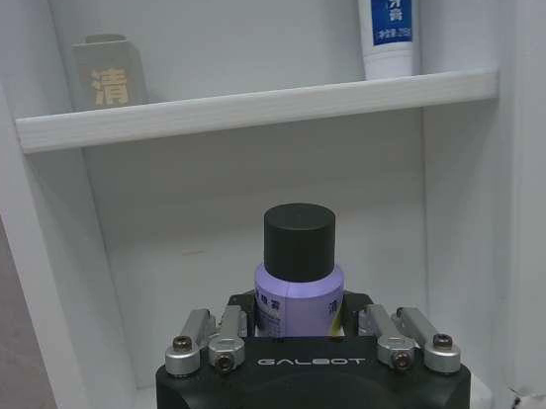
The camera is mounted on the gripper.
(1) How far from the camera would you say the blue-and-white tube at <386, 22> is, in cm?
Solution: 24.2cm
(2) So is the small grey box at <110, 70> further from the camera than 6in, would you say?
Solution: yep
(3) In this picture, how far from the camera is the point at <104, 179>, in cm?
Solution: 27.9cm
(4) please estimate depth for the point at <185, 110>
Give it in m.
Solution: 0.198m
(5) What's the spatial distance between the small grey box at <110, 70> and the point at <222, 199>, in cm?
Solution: 11.6cm
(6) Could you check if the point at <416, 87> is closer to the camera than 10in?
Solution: yep
